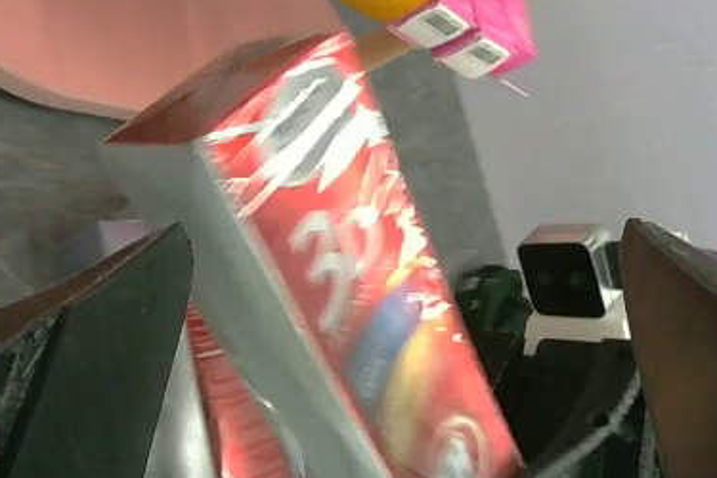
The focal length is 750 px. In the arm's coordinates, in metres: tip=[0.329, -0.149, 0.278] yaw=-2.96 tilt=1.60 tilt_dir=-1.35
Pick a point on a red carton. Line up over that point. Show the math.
Red carton: pixel (268, 152)
Spot straight below the gripper: left of the picture
Offset right in the picture: about -0.013 m, after correcting for the viewing angle (in raw pixels, the point is right of the landing spot)
Offset up in the picture: about 0.030 m
Picture right, in the arm's axes = (cos(yaw), sin(yaw)) = (cos(-2.96), sin(-2.96)) = (-0.984, -0.181)
Picture up, in the arm's axes = (-sin(yaw), cos(yaw)) = (0.181, -0.984)
Move = offset right * picture right + offset up * picture up = -0.013 * (-0.984, -0.181) + 0.030 * (0.181, -0.984) = (0.018, -0.027) m
Target = tip + move = (0.329, -0.149) + (0.018, -0.027) = (0.347, -0.176) m
Distance to move = sqrt(0.018^2 + (-0.027)^2) = 0.032 m
Lined up to begin with (within 0.02 m)? 0.032 >= 0.02, so no
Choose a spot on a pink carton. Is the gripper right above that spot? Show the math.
Pink carton: pixel (519, 41)
Spot straight below the gripper: left of the picture
Offset right in the picture: about 0.170 m
Offset up in the picture: about 0.260 m
Picture right, in the arm's axes = (cos(yaw), sin(yaw)) = (cos(-2.96), sin(-2.96)) = (-0.984, -0.181)
Picture up, in the arm's axes = (-sin(yaw), cos(yaw)) = (0.181, -0.984)
Move = offset right * picture right + offset up * picture up = 0.170 * (-0.984, -0.181) + 0.260 * (0.181, -0.984) = (-0.120, -0.287) m
Target = tip + move = (0.329, -0.149) + (-0.120, -0.287) = (0.209, -0.436) m
Distance to move = sqrt((-0.120)^2 + (-0.287)^2) = 0.311 m
Lined up (within 0.02 m)? 0.311 >= 0.02, so no
